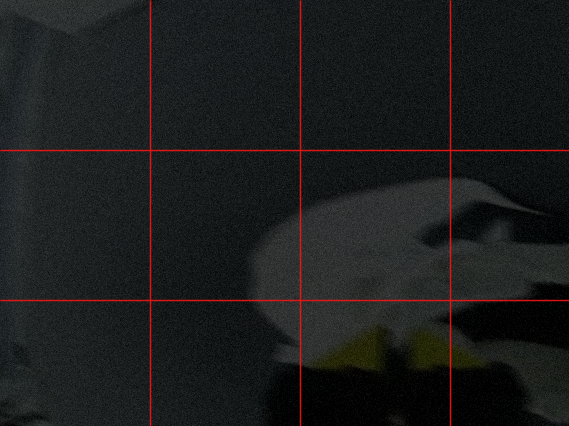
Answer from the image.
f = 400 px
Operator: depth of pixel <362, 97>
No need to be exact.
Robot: 0.26 m
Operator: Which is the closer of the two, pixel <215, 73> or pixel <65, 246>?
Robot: pixel <215, 73>
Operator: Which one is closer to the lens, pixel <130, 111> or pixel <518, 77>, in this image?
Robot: pixel <518, 77>
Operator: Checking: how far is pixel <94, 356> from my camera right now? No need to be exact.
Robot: 0.46 m
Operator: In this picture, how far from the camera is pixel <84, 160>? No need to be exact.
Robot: 0.47 m
